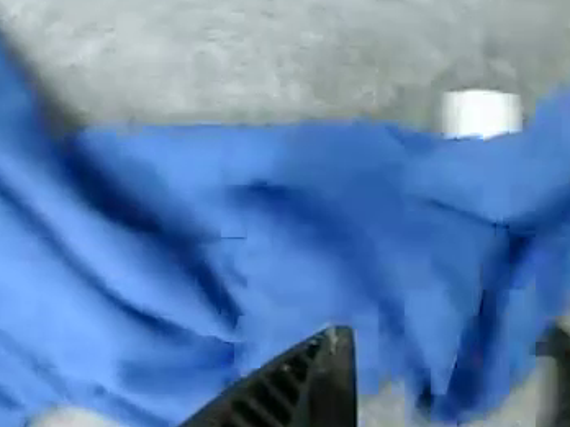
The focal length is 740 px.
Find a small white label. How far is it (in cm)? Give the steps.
Pixel: (477, 112)
Endpoints: (442, 111), (522, 115)
Size in the image = √((522 − 442)² + (115 − 111)²) = 80 px
Actual size ≈ 3.0 cm
Depth = focal length × actual size / size in the image = 740 × 3.0 / 80 = 27.8 cm
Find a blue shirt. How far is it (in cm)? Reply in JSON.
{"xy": [128, 272], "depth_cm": 25.9}
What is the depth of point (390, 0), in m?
0.27
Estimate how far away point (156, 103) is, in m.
0.27
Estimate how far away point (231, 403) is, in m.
0.11
